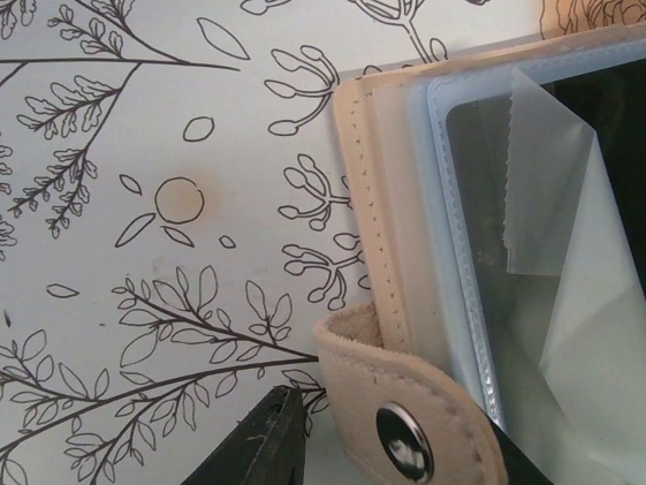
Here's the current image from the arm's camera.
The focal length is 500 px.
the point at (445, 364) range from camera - 0.092 m
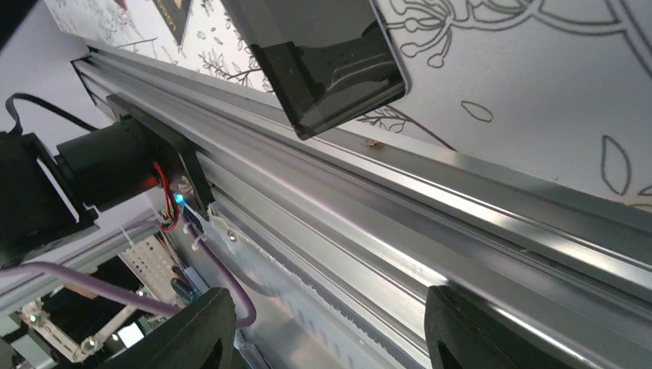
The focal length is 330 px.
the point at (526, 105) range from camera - 0.059 m
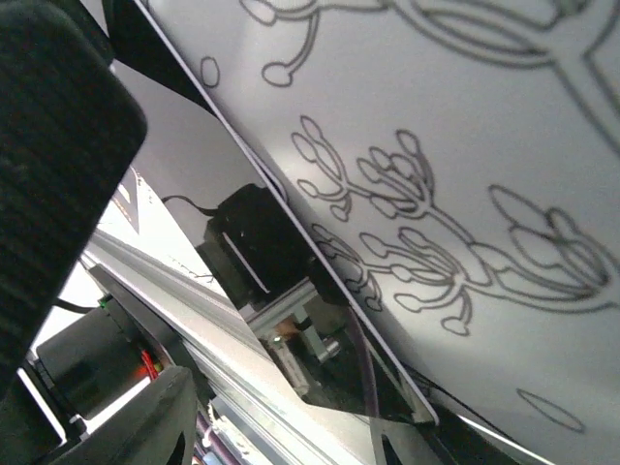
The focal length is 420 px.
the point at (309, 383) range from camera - 0.095 m
